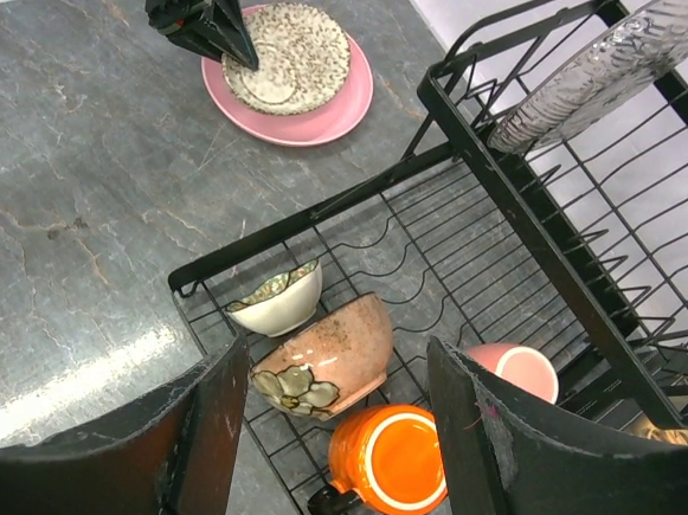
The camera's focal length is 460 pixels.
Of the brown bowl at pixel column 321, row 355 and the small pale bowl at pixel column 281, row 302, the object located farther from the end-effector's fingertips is the small pale bowl.
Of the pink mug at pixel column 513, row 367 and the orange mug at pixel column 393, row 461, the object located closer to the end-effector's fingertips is the orange mug.
